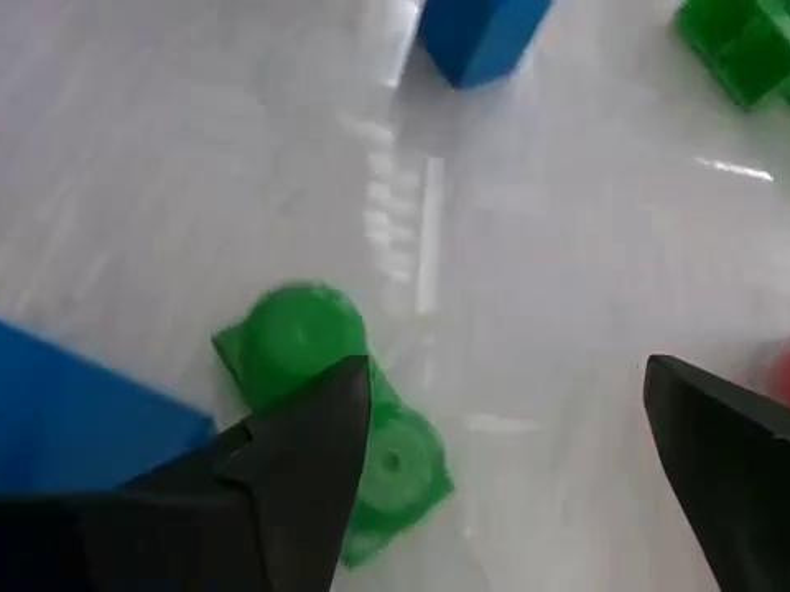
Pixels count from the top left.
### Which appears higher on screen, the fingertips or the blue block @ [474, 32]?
The blue block @ [474, 32].

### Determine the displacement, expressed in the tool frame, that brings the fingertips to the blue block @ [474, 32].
0.3 cm to the left, 7.7 cm up and 10.8 cm forward.

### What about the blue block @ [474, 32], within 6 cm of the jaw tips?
Nope.

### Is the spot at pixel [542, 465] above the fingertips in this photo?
Nope.

